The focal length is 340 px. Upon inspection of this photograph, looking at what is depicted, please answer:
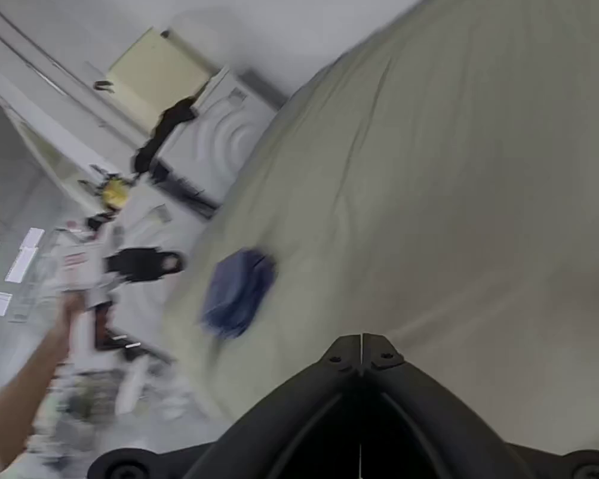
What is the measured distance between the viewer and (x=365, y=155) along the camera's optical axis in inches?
21.49

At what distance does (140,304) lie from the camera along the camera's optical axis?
4.082 feet

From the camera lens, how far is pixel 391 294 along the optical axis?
339mm

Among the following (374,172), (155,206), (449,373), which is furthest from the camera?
(155,206)

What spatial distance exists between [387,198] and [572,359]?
0.305m

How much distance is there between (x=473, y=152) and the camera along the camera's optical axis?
33.1cm

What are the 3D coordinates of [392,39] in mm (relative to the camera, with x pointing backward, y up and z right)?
(-790, 545, 238)

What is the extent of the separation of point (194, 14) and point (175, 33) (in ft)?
0.840

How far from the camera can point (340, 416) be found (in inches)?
3.35

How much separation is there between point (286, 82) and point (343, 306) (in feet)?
4.878

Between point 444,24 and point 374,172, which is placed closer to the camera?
point 374,172

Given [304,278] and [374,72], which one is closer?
[304,278]

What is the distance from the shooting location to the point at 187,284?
3.590ft

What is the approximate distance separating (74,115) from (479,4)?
2358 mm

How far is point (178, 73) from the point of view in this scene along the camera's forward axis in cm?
157.9

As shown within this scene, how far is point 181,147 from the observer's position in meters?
1.374

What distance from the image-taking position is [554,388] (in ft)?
0.541

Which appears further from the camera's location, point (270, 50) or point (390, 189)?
point (270, 50)

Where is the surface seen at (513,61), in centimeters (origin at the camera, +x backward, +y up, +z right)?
(-33.2, 22.7, 27.0)

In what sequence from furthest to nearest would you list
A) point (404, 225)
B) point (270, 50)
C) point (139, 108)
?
1. point (139, 108)
2. point (270, 50)
3. point (404, 225)

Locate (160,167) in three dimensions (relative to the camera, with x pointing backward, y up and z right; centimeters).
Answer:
(-136.9, 29.0, -60.1)

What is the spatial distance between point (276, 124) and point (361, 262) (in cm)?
107.8

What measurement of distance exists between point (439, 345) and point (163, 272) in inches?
16.64
